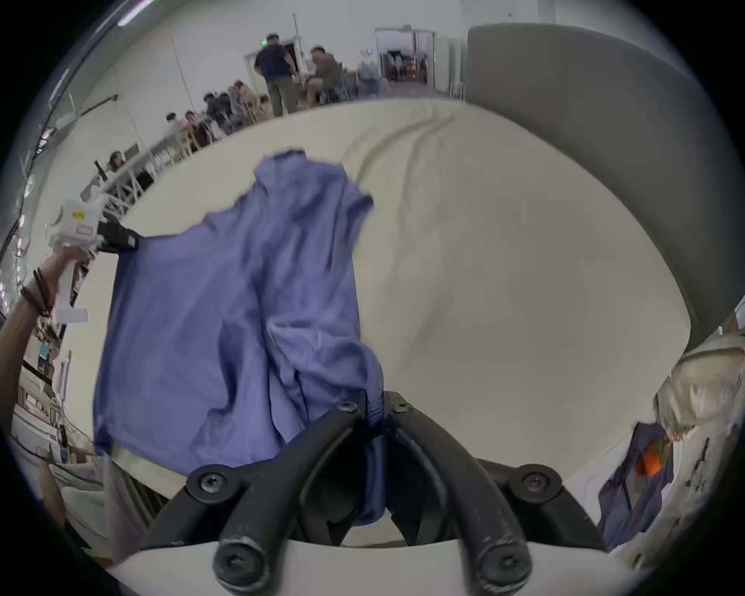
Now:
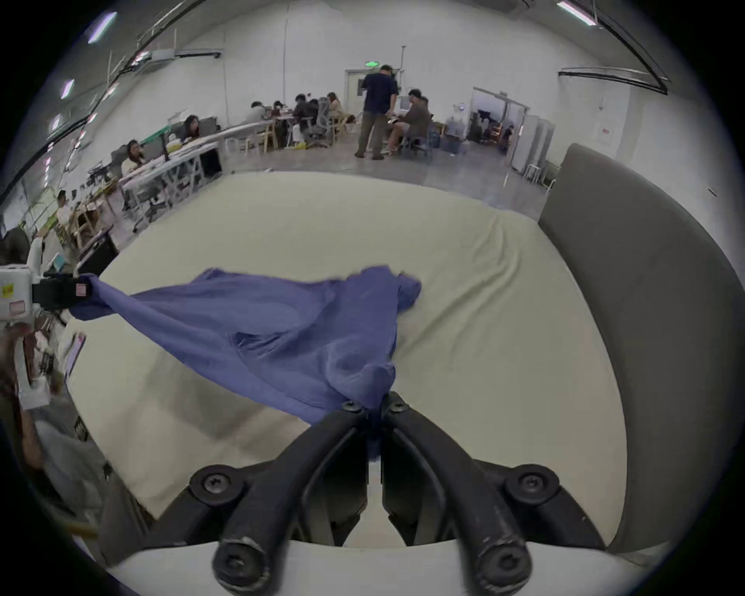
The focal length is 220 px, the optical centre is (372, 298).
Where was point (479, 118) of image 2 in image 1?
[391, 58]
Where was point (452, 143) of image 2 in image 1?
[370, 86]
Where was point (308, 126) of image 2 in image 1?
[225, 118]
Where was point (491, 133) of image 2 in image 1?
[407, 69]
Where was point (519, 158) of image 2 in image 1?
[440, 80]
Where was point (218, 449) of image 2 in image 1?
[187, 307]
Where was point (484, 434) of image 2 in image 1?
[483, 189]
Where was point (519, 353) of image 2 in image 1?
[481, 150]
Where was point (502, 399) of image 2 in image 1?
[483, 171]
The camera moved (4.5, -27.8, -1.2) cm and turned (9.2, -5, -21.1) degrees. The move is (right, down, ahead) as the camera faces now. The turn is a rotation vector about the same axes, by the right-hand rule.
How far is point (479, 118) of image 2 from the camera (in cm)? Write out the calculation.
In image 1: (391, 58)
Lens distortion: too large to triangulate
Depth: about 451.9 cm
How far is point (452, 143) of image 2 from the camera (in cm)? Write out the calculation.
In image 1: (370, 86)
Lens distortion: too large to triangulate
Depth: about 441.0 cm
